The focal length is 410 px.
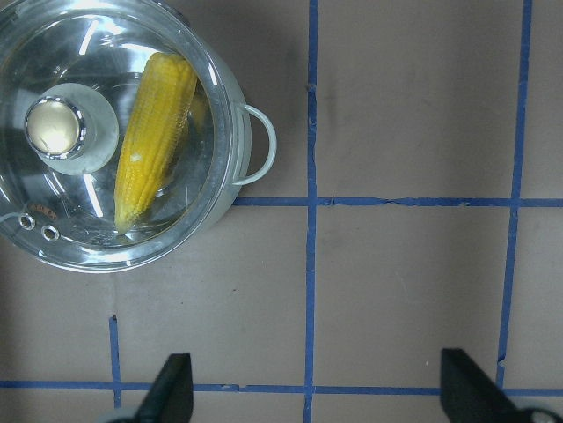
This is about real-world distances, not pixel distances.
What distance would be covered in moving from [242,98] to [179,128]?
69 millimetres

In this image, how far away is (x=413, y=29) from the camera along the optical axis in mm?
452

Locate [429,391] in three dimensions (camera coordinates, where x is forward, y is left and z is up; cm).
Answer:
(50.8, -18.2, -22.4)

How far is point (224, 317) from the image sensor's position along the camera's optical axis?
50.4 centimetres

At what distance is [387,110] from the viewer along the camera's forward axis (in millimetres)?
465

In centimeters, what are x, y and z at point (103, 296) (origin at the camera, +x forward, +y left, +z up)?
(50.6, 22.2, -10.5)

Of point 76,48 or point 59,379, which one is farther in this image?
point 59,379

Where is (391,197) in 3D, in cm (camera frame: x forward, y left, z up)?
(47.8, -12.7, 1.6)

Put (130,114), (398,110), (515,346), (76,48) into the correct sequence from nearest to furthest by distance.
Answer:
1. (76,48)
2. (130,114)
3. (398,110)
4. (515,346)

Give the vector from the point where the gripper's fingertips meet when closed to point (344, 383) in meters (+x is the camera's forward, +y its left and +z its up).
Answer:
(0.350, -0.064, -0.157)

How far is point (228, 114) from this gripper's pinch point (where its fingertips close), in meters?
0.24

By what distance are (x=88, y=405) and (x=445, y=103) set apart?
0.58 m

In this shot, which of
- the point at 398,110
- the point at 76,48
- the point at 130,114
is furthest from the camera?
the point at 398,110

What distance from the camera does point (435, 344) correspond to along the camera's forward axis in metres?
0.50

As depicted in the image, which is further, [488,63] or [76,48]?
[488,63]

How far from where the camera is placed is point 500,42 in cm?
45.1

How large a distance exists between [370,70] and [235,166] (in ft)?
0.69

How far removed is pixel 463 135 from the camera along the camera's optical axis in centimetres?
46.6

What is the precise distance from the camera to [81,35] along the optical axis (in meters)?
0.38

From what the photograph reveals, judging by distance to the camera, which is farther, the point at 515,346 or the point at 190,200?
the point at 515,346

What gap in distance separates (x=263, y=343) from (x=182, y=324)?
0.10 meters

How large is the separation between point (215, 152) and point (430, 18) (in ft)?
0.95

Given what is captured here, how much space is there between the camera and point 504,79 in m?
0.46

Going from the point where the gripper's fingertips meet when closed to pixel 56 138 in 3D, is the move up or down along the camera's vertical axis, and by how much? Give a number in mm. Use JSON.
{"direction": "up", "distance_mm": 109}

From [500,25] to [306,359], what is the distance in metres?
0.45

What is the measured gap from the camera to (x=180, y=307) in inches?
19.85

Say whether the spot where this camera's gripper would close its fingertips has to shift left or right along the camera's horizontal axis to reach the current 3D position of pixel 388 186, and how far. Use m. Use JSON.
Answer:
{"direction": "right", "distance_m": 0.110}
